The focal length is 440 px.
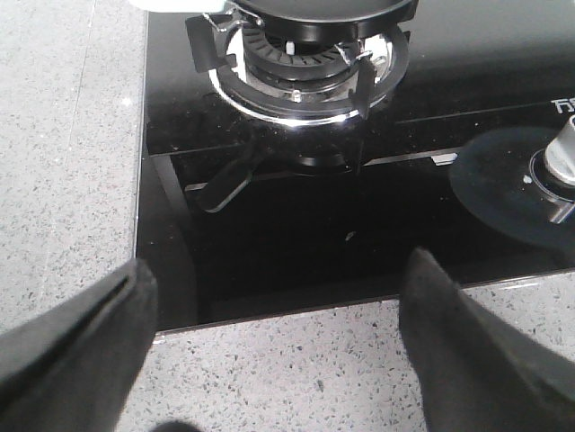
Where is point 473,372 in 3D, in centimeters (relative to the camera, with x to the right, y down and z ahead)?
(3.4, 3.2, 8.1)

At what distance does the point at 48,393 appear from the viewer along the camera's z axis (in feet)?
0.220

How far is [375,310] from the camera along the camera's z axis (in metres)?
0.273

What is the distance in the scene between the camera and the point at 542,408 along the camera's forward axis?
0.211ft

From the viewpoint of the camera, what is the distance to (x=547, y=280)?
0.280 metres

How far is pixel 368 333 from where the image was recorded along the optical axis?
26.5 cm

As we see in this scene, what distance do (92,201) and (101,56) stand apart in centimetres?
17.8

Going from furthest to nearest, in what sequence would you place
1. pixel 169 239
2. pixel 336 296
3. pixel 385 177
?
pixel 385 177
pixel 169 239
pixel 336 296

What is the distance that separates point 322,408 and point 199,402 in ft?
0.224

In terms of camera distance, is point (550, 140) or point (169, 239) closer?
point (169, 239)

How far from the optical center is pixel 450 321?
3.50 inches

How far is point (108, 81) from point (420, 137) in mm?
285

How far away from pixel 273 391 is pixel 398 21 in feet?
0.870

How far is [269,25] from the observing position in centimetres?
31.7

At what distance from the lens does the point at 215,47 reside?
368 mm

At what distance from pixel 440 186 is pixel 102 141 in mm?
271

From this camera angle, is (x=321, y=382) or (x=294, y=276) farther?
(x=294, y=276)

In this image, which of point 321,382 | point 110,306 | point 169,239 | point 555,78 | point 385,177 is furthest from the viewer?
point 555,78

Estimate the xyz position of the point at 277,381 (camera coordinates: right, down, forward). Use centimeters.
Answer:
(-0.6, 10.5, 25.1)

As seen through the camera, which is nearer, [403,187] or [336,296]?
[336,296]

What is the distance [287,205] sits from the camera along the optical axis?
319 mm

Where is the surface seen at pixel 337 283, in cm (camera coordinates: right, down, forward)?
(3.1, 5.6, 28.2)

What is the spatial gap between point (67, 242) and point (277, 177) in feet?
0.508
